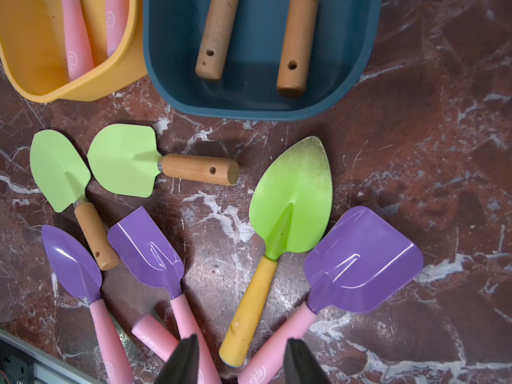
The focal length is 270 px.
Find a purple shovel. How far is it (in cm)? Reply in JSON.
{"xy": [73, 264], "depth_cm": 34.7}
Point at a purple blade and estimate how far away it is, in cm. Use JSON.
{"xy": [144, 249], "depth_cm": 30.1}
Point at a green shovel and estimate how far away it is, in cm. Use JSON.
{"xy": [292, 200], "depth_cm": 25.0}
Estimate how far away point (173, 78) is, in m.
0.23
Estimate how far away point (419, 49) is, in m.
0.21
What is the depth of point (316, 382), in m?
0.07
